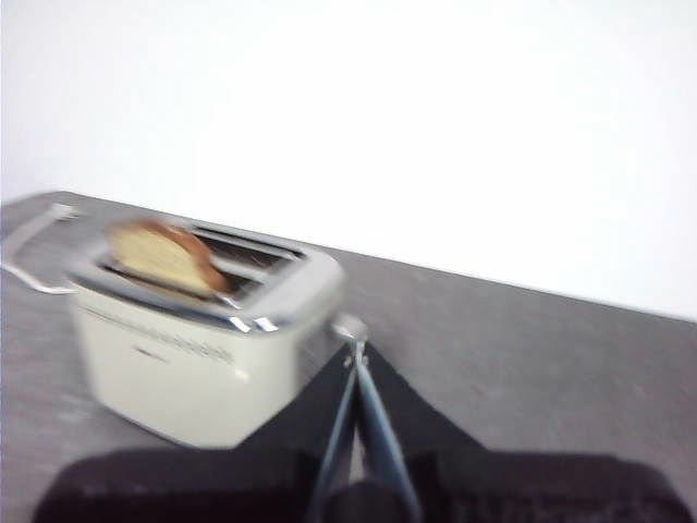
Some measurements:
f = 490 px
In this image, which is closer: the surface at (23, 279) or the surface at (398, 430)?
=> The surface at (398, 430).
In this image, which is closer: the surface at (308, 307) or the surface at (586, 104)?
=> The surface at (308, 307).
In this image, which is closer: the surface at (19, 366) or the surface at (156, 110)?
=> The surface at (19, 366).
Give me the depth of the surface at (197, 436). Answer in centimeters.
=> 46.1 centimeters.
